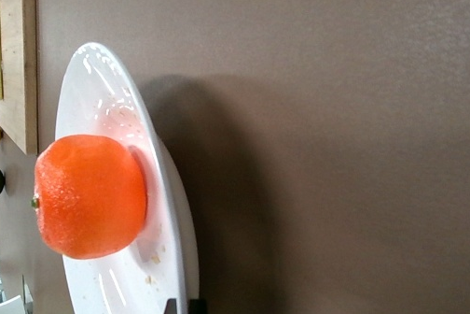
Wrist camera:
From where this photo was taken, how far away is the white plate at <121, 291>? I need it in metres.
Answer:
0.257 m
I need to know which is nearer the camera, the orange at <90, 198> or the wooden cutting board at <16, 6>.
Answer:
The orange
How wide is the orange at <90, 198>, for grasping purposes? I need it in metres.
Answer:
0.058 m
